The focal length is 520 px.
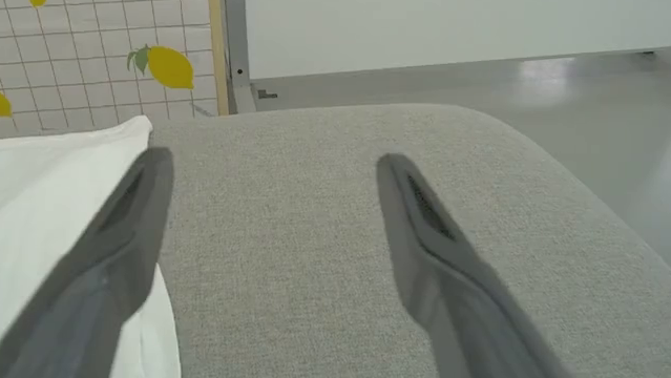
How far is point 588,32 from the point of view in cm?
127.8

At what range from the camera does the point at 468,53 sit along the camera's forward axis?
4.056 ft

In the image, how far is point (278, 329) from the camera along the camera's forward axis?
11.09 inches

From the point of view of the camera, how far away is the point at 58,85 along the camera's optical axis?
0.880 meters

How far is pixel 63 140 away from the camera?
1.353 feet

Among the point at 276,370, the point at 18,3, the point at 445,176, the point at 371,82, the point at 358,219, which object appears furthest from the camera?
the point at 371,82

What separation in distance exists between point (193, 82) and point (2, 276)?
71.0cm

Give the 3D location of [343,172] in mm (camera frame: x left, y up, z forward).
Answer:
(-6, 12, 401)

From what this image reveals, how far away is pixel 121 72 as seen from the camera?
89.5 cm

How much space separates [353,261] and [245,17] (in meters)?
0.849

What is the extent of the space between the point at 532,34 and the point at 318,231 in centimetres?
108.7

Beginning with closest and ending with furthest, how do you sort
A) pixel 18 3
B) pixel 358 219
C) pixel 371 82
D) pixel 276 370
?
pixel 276 370
pixel 358 219
pixel 18 3
pixel 371 82

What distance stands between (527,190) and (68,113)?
0.835 meters

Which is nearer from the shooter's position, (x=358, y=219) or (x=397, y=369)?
(x=397, y=369)

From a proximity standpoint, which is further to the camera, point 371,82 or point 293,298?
point 371,82

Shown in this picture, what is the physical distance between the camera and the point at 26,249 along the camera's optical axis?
0.975 ft

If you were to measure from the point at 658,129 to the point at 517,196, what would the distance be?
0.997m

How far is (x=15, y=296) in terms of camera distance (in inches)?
10.66

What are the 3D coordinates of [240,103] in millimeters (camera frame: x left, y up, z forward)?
(196, 176, 1057)

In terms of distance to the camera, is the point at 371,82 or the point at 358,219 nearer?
the point at 358,219

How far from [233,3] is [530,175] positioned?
2.506ft

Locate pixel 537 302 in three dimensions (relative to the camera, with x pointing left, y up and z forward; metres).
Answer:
(-0.111, -0.062, 0.320)

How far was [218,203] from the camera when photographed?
0.357 m
